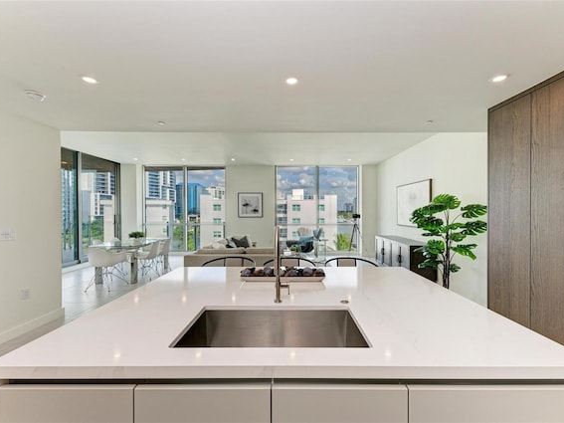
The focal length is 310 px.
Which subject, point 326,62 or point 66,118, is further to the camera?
point 66,118

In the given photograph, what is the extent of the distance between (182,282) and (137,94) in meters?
1.69

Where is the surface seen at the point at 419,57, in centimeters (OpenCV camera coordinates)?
(90, -101, 202)

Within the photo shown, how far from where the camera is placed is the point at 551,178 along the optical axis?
95.1 inches

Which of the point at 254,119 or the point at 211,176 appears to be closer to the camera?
the point at 254,119

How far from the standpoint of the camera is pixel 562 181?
91.2 inches

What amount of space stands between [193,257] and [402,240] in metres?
4.00

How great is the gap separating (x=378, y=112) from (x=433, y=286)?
6.40ft

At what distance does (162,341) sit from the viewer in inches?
44.7

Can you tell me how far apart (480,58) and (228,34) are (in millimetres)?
1635

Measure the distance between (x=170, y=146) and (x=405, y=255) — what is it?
201 inches

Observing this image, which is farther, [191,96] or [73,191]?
[73,191]

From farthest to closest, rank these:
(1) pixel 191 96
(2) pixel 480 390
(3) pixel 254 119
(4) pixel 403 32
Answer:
(3) pixel 254 119
(1) pixel 191 96
(4) pixel 403 32
(2) pixel 480 390

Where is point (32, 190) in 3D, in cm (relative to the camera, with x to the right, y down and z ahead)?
(-288, -24, 364)

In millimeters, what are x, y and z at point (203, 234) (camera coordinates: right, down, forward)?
(-2375, 695, 9459)

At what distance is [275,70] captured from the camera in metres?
2.23

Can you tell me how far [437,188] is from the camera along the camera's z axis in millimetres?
5334

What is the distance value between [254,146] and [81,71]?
433cm

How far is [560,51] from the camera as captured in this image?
195 centimetres

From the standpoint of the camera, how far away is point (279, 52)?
1961 millimetres

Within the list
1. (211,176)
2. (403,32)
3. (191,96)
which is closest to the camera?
(403,32)

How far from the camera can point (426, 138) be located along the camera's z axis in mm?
5718

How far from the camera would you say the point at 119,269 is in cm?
714
